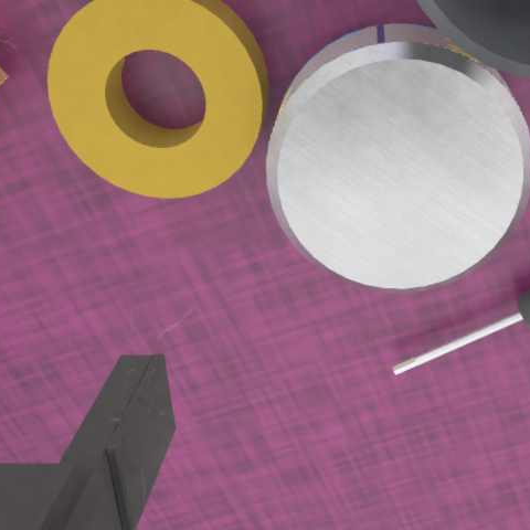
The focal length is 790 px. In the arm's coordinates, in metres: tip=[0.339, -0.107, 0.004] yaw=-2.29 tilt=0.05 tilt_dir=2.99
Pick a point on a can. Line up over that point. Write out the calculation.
Can: pixel (399, 160)
Where the gripper would land: (387, 196)
Offset right in the picture ~ 0.004 m
Offset up in the picture ~ 0.013 m
Picture right, in the arm's axes = (cos(yaw), sin(yaw)) = (cos(-2.29), sin(-2.29)) = (-0.659, -0.752)
Picture up, in the arm's axes = (-sin(yaw), cos(yaw)) = (0.752, -0.659)
Move = offset right * picture right + offset up * picture up = 0.004 * (-0.659, -0.752) + 0.013 * (0.752, -0.659) = (0.007, -0.012) m
Goal = tip + move = (0.339, -0.107) + (0.007, -0.012) = (0.346, -0.119) m
Distance to move = sqrt(0.007**2 + (-0.012)**2) = 0.014 m
Lined up to begin with (within 0.02 m)? 0.014 < 0.02, so yes
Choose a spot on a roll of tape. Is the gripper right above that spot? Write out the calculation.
Roll of tape: pixel (130, 137)
Where the gripper would land: (387, 196)
Offset right in the picture ~ -0.083 m
Offset up in the picture ~ 0.016 m
Picture right, in the arm's axes = (cos(yaw), sin(yaw)) = (cos(-2.29), sin(-2.29)) = (-0.659, -0.752)
Picture up, in the arm's axes = (-sin(yaw), cos(yaw)) = (0.752, -0.659)
Move = offset right * picture right + offset up * picture up = -0.083 * (-0.659, -0.752) + 0.016 * (0.752, -0.659) = (0.067, 0.052) m
Goal = tip + move = (0.339, -0.107) + (0.067, 0.052) = (0.406, -0.055) m
Distance to move = sqrt(0.067**2 + 0.052**2) = 0.085 m
Lined up (within 0.02 m)? 0.085 >= 0.02, so no
